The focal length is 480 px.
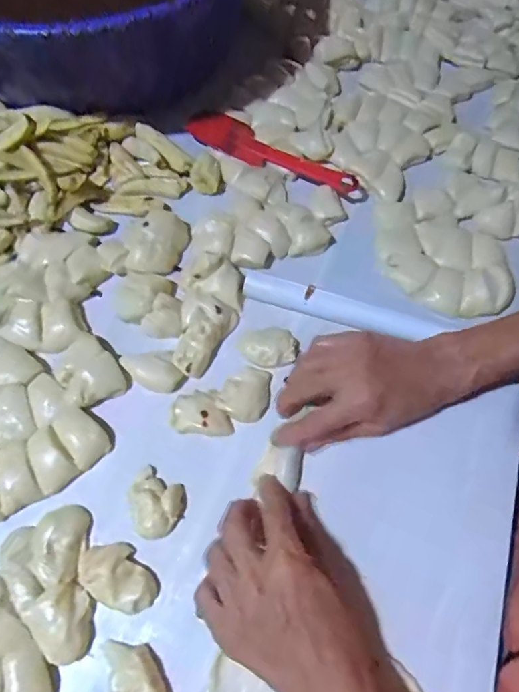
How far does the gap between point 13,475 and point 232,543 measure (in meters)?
0.181

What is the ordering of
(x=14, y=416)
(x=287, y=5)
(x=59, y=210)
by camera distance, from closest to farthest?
(x=14, y=416) < (x=59, y=210) < (x=287, y=5)

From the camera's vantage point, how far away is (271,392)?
427 mm

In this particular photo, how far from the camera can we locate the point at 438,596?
40.4 centimetres

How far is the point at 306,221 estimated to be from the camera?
18.88 inches

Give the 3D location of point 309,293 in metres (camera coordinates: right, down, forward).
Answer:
(0.047, -0.048, 0.440)

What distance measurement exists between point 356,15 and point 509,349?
1.662 ft

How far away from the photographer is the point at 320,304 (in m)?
0.440

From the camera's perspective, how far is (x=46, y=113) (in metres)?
0.485

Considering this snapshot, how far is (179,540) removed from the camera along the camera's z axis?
1.306 feet

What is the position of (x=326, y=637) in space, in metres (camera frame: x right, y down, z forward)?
(0.041, 0.177, 0.294)

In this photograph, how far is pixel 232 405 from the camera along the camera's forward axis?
40.5 cm

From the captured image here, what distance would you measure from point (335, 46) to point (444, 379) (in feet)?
1.494

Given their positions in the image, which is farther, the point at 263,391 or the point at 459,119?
the point at 459,119

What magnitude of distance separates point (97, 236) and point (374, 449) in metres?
0.342

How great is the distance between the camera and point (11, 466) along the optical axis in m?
0.383

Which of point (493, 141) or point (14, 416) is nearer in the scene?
point (14, 416)

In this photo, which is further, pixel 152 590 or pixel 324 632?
pixel 152 590

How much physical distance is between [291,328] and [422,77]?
377 mm

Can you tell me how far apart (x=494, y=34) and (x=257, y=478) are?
0.642 m

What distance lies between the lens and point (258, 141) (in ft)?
1.710

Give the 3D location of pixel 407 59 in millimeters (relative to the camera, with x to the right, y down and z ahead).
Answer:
(186, -360, 592)

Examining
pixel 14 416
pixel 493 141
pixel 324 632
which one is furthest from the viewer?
pixel 493 141
